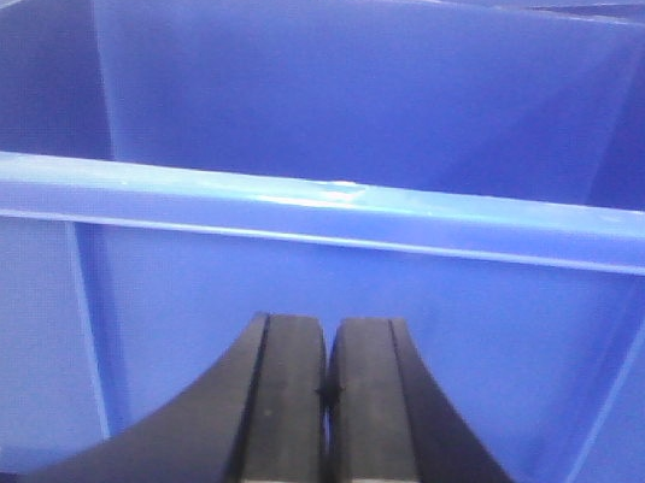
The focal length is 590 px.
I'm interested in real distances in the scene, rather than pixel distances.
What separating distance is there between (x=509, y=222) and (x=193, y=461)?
0.138 m

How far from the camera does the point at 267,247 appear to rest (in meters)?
0.202

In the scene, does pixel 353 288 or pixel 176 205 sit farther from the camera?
pixel 353 288

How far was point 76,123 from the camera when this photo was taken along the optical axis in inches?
17.65

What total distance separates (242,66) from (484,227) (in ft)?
1.141

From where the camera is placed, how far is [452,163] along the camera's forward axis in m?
0.518

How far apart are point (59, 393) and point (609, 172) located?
1.453 feet

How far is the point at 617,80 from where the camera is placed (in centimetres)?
47.8

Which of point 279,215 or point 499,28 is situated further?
point 499,28

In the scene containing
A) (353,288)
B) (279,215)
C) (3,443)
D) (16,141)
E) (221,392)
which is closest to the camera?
(221,392)

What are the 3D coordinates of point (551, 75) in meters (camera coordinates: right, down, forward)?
(0.184, -0.134, 0.479)

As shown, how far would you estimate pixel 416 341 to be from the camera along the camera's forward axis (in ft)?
0.751

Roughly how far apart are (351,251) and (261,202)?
37mm

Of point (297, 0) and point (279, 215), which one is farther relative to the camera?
point (297, 0)

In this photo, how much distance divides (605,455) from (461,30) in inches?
12.91

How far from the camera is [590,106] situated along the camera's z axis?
0.491 metres

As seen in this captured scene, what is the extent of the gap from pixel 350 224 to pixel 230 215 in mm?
38

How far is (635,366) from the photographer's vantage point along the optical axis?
0.754ft

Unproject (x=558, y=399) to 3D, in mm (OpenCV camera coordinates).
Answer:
(94, 63, 244)

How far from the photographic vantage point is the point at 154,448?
0.072 m

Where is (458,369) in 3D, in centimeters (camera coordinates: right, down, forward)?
(5.3, 5.0, 23.8)

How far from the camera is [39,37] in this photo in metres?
0.391

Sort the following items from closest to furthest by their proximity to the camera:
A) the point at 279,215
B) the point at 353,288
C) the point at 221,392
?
the point at 221,392 → the point at 279,215 → the point at 353,288
